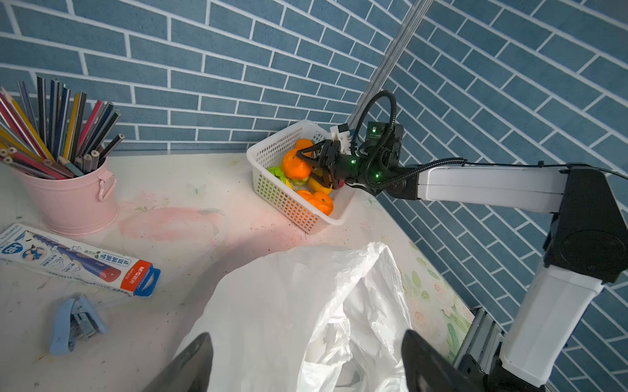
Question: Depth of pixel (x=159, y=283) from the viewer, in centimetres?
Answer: 35.7

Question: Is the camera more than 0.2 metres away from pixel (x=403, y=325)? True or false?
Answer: true

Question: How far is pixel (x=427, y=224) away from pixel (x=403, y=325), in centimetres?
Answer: 55.0

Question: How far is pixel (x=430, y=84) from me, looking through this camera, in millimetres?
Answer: 666

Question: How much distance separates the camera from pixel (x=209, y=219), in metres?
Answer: 0.467

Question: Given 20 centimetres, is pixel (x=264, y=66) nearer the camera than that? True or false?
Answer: false

